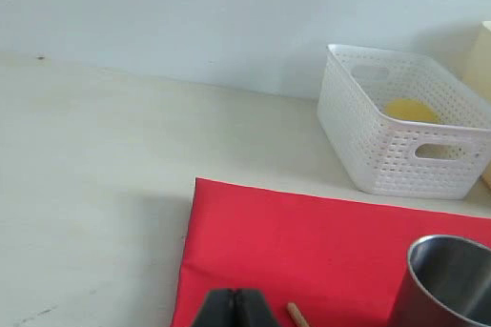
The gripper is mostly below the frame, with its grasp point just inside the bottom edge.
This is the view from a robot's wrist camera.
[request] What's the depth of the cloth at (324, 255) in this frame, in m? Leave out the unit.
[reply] 0.389
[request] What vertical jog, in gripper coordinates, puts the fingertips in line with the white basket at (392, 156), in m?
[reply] 0.052 down
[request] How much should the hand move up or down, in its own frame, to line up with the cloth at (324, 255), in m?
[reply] 0.109 down
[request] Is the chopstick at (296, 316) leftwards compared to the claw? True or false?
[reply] False.
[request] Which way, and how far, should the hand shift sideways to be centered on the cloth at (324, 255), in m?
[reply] 0.074 right
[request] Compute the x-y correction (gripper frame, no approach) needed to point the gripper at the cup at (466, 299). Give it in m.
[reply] 0.156 right; 0.104 down
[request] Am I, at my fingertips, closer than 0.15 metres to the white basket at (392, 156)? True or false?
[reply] False.
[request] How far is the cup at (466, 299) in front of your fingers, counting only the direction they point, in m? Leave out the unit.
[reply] 0.174
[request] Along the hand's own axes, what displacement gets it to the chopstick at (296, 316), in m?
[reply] 0.044 right; 0.124 down; 0.182 forward
